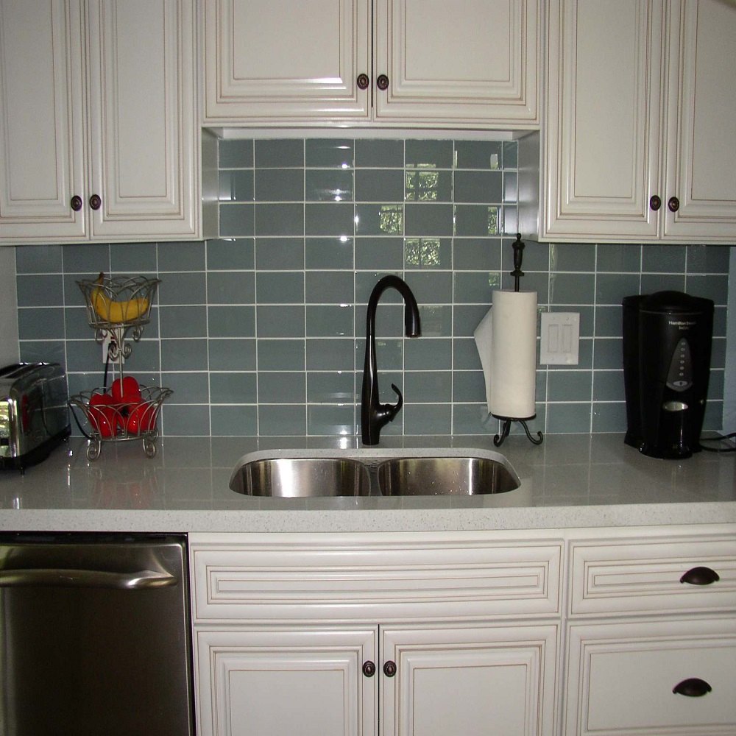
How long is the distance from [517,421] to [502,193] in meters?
0.62

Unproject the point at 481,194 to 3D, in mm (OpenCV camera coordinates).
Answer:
(311, -475, 2131)

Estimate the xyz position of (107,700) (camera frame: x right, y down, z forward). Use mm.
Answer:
(-537, 684, 1602)

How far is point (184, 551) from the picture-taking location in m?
1.60

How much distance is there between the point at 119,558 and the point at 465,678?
2.52ft

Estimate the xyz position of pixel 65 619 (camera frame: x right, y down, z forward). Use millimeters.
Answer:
(-619, 514, 1591)

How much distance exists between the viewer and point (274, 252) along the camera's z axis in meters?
2.13

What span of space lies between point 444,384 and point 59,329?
3.55 ft

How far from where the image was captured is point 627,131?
1848mm

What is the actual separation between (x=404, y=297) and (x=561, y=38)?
2.34 ft

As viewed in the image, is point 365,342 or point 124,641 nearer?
point 124,641

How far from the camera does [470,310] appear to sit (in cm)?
217

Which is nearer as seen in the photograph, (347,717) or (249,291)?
(347,717)

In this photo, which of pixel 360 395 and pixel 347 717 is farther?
pixel 360 395

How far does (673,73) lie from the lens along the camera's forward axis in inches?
72.5

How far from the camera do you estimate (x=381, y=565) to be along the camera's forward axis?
5.32 feet

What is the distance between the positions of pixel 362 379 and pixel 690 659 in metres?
1.04

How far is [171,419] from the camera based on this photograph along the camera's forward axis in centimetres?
219

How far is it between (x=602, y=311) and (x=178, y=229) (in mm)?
1177

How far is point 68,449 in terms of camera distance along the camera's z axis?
2059 millimetres

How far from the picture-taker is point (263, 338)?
217 cm
